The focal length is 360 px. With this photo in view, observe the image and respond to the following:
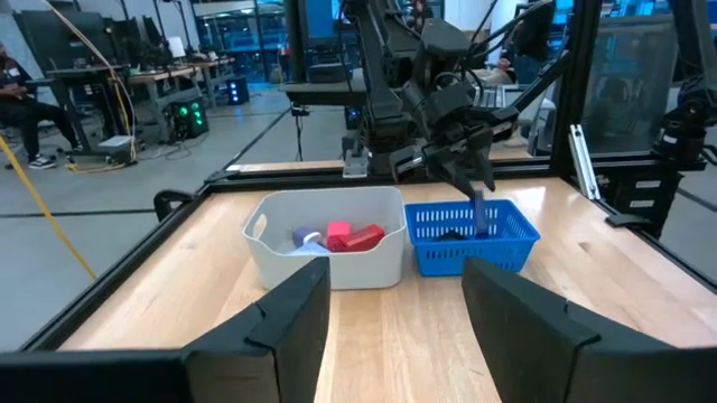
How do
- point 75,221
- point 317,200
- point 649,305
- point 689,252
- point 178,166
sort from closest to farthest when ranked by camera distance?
point 649,305
point 317,200
point 689,252
point 75,221
point 178,166

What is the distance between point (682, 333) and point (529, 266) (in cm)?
15.8

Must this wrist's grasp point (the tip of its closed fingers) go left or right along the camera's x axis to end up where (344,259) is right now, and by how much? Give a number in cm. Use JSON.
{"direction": "left", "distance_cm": 3.0}

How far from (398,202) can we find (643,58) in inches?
79.52

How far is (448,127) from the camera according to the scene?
18.36 inches

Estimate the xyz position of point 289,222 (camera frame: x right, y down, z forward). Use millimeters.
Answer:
(-107, 25, 544)

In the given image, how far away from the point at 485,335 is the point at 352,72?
1198mm

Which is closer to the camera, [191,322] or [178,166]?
[191,322]

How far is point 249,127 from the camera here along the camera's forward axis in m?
4.876

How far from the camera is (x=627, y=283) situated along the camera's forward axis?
42.4 cm

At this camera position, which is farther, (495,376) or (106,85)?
(106,85)

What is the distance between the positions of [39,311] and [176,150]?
269.3 cm

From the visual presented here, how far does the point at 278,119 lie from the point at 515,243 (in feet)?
15.544

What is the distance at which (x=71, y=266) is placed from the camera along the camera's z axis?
208.1cm

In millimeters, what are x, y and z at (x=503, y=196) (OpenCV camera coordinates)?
(259, -16, 661)

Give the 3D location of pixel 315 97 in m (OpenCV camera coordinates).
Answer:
(-0.147, -0.342, 1.154)

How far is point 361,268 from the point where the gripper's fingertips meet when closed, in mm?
318

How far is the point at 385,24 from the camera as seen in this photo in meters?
0.583

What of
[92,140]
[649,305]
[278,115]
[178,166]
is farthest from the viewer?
[278,115]

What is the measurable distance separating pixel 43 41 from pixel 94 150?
1029 millimetres

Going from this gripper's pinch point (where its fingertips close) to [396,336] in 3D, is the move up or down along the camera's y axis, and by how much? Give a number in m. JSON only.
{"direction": "down", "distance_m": 0.117}

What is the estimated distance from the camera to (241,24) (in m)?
5.060

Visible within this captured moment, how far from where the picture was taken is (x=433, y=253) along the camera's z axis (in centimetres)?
44.1

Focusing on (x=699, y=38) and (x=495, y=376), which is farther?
(x=699, y=38)

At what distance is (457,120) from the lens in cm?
46.4

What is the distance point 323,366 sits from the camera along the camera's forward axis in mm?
346

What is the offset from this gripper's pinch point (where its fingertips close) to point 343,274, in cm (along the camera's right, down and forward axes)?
(-3.1, 6.3, 31.9)
